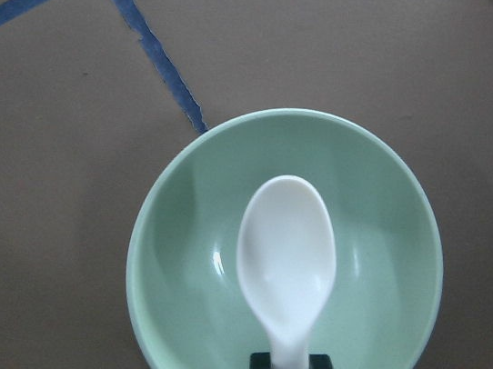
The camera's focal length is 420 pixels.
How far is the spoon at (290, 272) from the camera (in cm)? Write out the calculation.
Physical span ≈ 3.5 cm
Edges: (237, 272), (335, 272)
Span in pixels = 335 − 237 = 98 px
Distance = focal length × physical span / span in pixels = 420 × 3.5 / 98 = 15.0 cm
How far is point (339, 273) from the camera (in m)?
0.230
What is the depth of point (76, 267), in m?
0.218
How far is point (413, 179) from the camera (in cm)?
19.6
